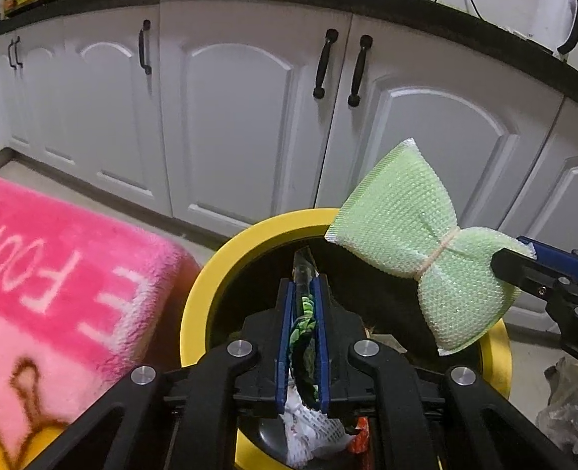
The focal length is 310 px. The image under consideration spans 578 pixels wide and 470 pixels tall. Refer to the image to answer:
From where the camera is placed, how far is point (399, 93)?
0.450m

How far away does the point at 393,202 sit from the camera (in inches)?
7.50

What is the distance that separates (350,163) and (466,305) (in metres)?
0.444

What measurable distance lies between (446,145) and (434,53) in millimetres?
164

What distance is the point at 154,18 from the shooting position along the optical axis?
0.480 meters

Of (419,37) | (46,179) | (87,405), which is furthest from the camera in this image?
(46,179)

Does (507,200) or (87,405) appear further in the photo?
(507,200)

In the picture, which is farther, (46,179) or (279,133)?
(46,179)

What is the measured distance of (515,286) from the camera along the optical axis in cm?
14.0

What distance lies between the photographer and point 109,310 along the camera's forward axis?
0.515 ft

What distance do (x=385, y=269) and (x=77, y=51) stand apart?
35.55 inches

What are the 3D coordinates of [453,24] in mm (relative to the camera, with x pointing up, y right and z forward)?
(309, 242, 333)

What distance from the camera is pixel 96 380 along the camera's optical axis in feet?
0.420

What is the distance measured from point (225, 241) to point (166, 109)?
16.50 inches

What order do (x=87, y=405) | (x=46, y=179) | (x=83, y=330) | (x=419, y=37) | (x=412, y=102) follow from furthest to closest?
(x=46, y=179)
(x=412, y=102)
(x=419, y=37)
(x=83, y=330)
(x=87, y=405)

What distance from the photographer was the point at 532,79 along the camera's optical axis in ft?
1.113

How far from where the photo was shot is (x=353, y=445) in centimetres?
33.9

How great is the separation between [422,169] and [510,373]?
185 mm

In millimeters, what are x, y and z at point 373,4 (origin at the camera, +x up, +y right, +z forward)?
(343, 124, 357)

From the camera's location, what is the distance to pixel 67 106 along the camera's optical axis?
725mm

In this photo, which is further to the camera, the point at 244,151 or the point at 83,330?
the point at 244,151

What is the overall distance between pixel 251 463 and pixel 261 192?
59.3 cm

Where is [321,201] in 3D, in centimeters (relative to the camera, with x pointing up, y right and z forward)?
(7.0, 7.0, 65.0)
